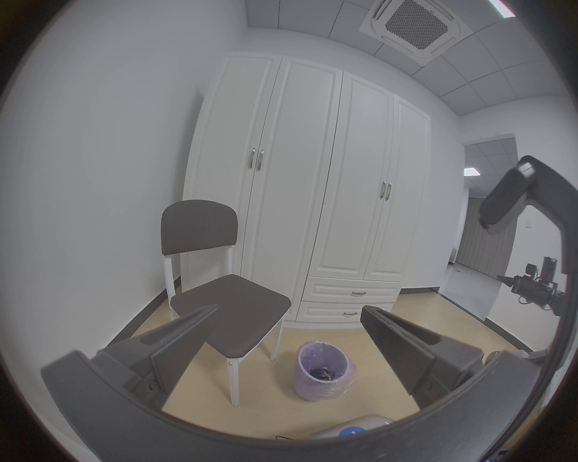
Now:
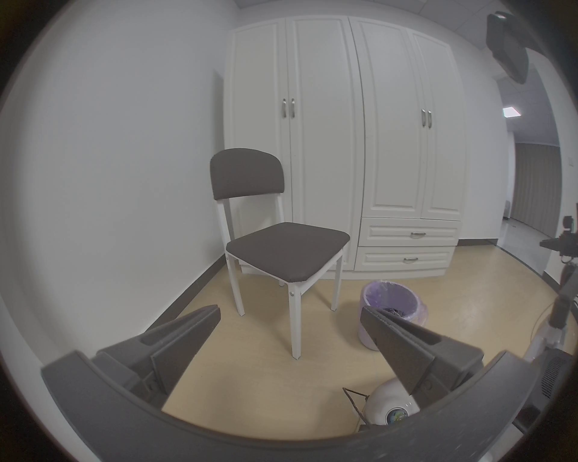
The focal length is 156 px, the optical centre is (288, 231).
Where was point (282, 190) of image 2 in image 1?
[234, 243]
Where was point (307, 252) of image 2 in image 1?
[247, 324]
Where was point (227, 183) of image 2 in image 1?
[179, 237]
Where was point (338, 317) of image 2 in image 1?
[276, 367]
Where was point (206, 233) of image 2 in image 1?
[152, 265]
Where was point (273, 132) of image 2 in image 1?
[236, 181]
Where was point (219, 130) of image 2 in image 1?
[186, 155]
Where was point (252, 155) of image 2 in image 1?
[208, 208]
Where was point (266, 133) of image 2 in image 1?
[229, 180]
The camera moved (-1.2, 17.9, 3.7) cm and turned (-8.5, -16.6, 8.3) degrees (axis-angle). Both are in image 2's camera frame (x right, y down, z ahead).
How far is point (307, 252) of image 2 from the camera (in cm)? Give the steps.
In image 1: (247, 324)
Lens distortion: too large to triangulate
Estimated depth ~ 48.6 cm
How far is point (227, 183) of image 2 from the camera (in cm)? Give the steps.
In image 1: (179, 237)
Lens distortion: too large to triangulate
Estimated depth ~ 55.3 cm
